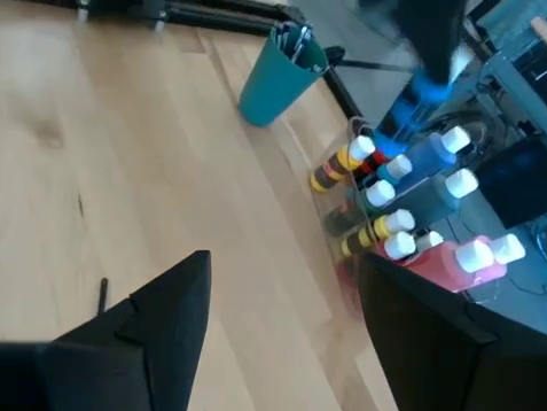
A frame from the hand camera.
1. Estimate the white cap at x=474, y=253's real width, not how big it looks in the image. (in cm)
It measures about 3.4cm.
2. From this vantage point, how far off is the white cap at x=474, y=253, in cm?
It's roughly 36.2cm from the lens.
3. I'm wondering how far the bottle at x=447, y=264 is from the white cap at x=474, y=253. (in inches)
1.0in or so.
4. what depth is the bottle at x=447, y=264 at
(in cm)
Its depth is about 37.1cm.
